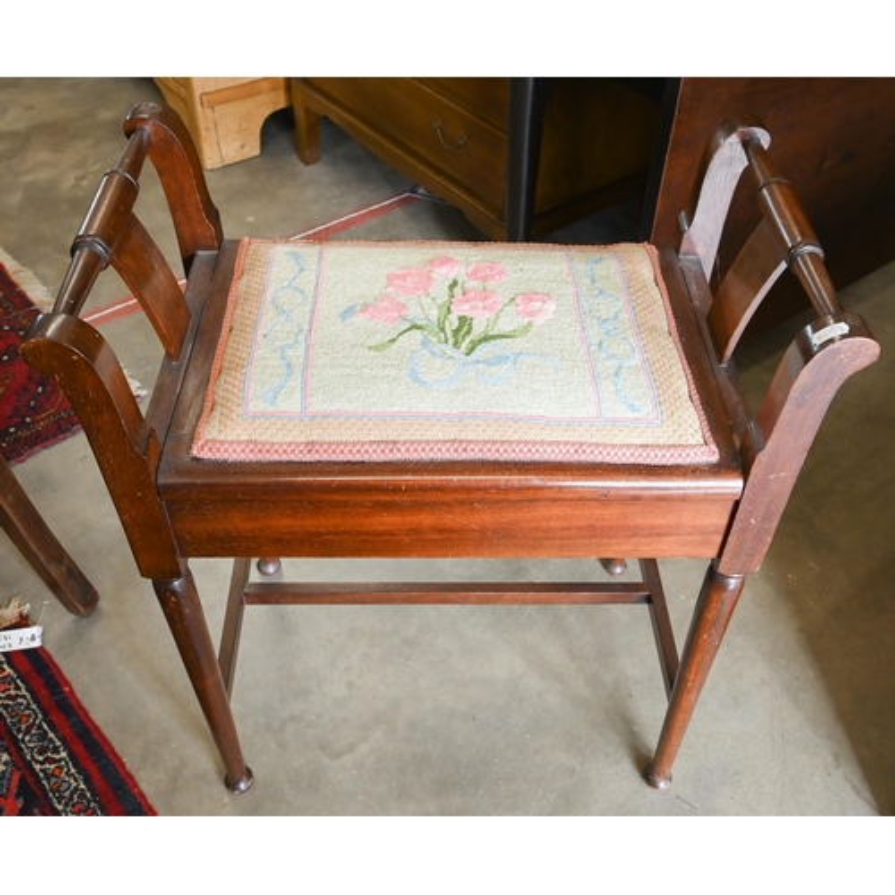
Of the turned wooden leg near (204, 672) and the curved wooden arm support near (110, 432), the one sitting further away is the turned wooden leg.
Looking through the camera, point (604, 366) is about 1.4 m away.
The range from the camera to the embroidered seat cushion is 1.4 m.
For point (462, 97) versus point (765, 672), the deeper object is point (462, 97).
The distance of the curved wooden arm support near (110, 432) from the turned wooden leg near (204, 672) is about 0.3 m.
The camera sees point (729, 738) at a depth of 1.7 m.
